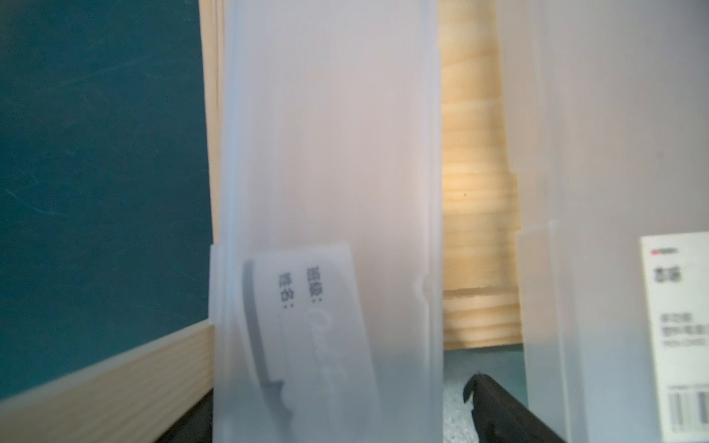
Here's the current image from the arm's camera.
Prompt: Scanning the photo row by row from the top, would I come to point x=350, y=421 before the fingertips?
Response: no

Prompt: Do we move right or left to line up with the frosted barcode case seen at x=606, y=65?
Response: right

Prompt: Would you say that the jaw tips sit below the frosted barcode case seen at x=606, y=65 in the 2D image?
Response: yes

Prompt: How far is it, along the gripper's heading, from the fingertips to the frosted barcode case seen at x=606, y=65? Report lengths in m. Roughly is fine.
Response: 0.05 m

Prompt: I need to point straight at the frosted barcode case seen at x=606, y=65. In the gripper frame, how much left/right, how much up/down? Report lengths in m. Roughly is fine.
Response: 0.10 m right, 0.10 m up

